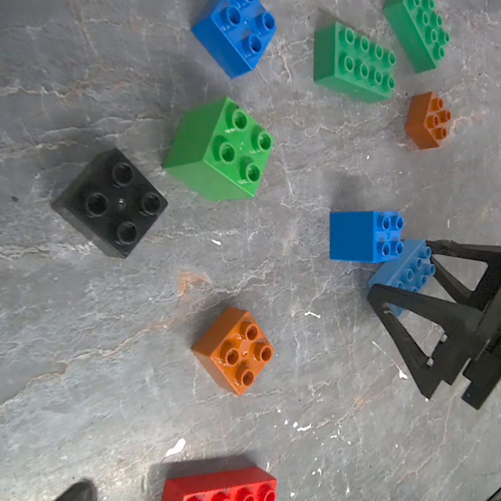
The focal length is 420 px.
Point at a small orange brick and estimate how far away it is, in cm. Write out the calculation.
Position in the image: (235, 350)
Edge pixels: (210, 327), (259, 372)
Apparent size = √((259 - 210)² + (372 - 327)²) = 67 px
True size ≈ 3.6 cm
Distance from the camera = focal length · true size / apparent size = 420 · 3.6 / 67 = 22.6 cm
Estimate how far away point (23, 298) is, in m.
0.17
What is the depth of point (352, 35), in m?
0.27
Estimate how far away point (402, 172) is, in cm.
36.5
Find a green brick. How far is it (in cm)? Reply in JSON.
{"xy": [218, 155], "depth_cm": 18.6}
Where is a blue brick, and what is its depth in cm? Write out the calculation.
Position in the image: (235, 29)
Edge pixels: (208, 51), (263, 5)
Apparent size = √((263 - 208)² + (51 - 5)²) = 72 px
True size ≈ 3.7 cm
Distance from the camera = focal length · true size / apparent size = 420 · 3.7 / 72 = 21.6 cm
